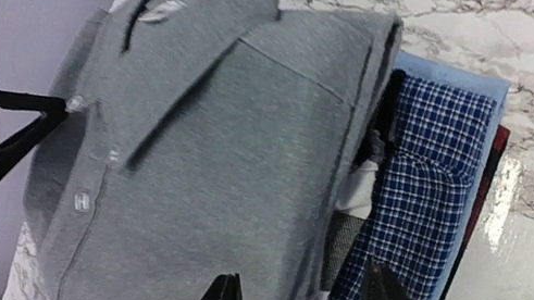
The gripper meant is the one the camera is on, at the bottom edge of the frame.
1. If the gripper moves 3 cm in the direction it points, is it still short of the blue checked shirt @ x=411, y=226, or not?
Yep.
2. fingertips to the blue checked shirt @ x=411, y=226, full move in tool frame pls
Right 6.0 cm, then down 4.3 cm, then forward 6.5 cm.
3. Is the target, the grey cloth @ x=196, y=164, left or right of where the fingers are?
Left.
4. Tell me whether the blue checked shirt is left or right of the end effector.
Right.
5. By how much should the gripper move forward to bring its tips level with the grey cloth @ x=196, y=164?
Approx. 6.2 cm.
